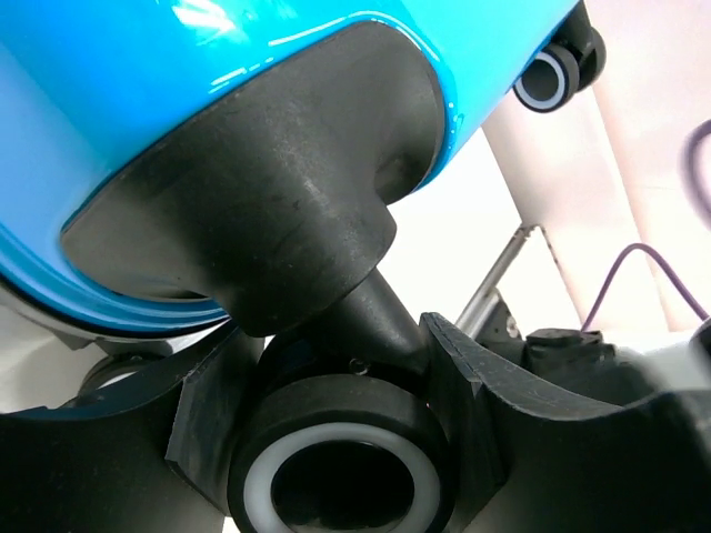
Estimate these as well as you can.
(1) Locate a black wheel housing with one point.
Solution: (x=256, y=222)
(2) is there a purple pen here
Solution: nope
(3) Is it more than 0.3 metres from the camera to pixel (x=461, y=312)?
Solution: yep
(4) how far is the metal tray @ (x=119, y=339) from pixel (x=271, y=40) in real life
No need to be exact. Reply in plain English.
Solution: I don't see the metal tray anywhere in the frame.
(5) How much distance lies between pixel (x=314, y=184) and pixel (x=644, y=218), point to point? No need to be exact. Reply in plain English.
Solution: A straight line from pixel (x=314, y=184) to pixel (x=644, y=218) would be 0.68 metres long.
